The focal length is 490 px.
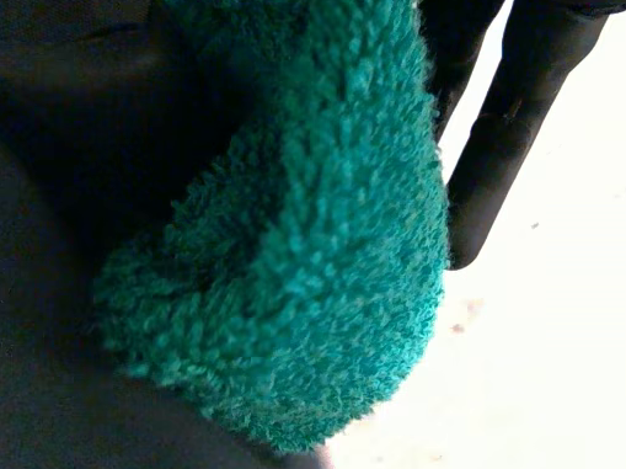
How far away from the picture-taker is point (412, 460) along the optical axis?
0.516m

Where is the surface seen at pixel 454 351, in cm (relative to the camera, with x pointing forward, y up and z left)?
(52.5, -12.8, -15.4)

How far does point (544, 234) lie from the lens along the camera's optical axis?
53.3 centimetres

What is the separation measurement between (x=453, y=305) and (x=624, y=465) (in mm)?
256

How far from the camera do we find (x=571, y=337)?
1.729ft

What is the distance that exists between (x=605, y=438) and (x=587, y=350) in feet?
0.324

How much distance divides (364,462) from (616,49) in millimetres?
530

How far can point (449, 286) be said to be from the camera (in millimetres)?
528

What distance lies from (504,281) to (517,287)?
1.5 centimetres

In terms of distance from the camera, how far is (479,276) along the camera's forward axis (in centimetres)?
53.0

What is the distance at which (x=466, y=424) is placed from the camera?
0.520 meters

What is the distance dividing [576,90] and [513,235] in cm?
17.5

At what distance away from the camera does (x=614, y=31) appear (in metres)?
0.542

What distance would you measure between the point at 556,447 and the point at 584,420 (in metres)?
0.043

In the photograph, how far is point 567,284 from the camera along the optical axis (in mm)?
530

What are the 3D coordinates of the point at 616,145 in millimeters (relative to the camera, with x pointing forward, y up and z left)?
(539, 97, -335)

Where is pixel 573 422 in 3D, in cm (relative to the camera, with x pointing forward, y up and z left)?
(52.1, -20.6, -28.5)

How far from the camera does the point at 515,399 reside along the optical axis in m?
0.522
